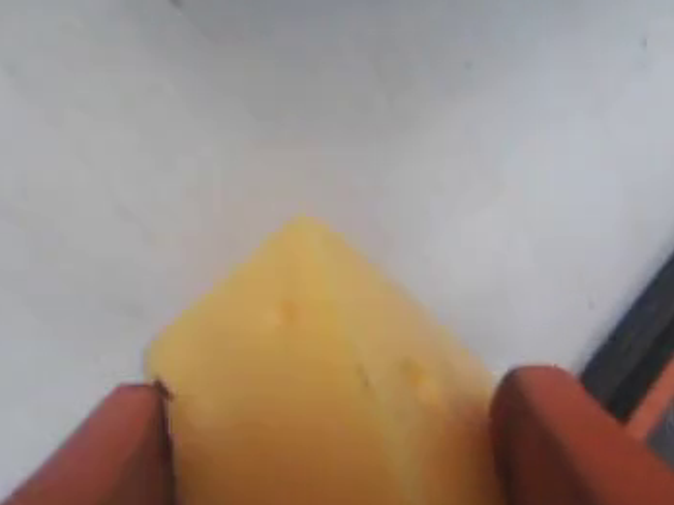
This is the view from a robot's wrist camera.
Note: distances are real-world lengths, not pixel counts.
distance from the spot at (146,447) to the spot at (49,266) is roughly 0.048 metres
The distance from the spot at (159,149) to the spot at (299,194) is 0.024 metres.
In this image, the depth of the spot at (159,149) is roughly 0.140 metres.
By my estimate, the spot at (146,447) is 0.105 metres from the camera.
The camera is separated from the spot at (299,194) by 0.151 metres.
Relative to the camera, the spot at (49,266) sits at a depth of 0.143 metres.
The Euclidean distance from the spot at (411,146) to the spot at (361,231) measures 0.017 metres.
